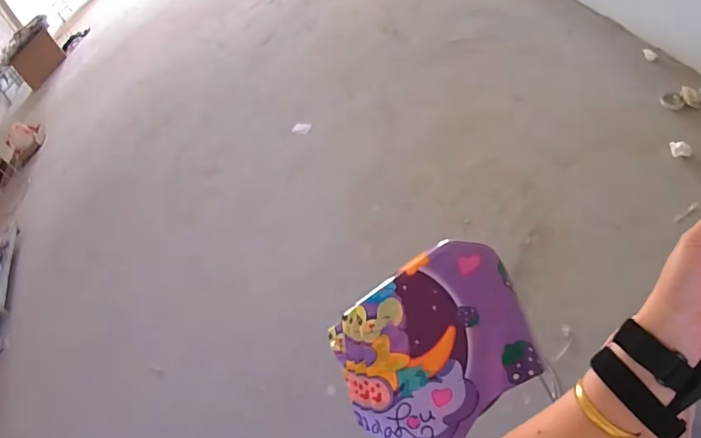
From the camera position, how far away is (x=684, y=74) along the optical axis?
4.521 feet

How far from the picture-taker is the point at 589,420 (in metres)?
0.32

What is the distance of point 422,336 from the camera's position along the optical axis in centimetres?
79.9

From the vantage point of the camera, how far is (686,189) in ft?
3.84

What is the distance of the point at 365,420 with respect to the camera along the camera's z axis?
2.508ft

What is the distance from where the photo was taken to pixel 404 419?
0.73 meters

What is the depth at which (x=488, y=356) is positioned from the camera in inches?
28.50

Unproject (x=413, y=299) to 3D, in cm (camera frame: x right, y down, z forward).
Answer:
(10.5, 13.6, 84.2)

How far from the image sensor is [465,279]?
2.672 feet

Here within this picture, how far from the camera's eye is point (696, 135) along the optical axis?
1211mm
